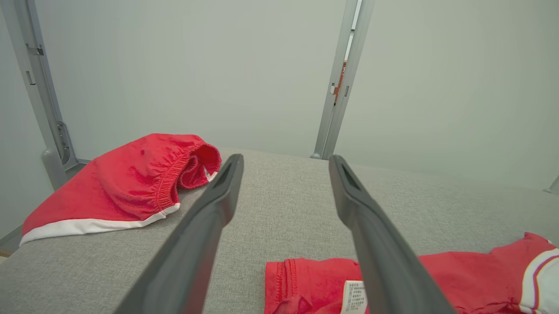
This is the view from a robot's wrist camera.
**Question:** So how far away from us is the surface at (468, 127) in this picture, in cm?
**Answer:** 75.0

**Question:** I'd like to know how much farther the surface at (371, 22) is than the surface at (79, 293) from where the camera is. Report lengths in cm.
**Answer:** 44.0

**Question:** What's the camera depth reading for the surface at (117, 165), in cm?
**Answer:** 32.5

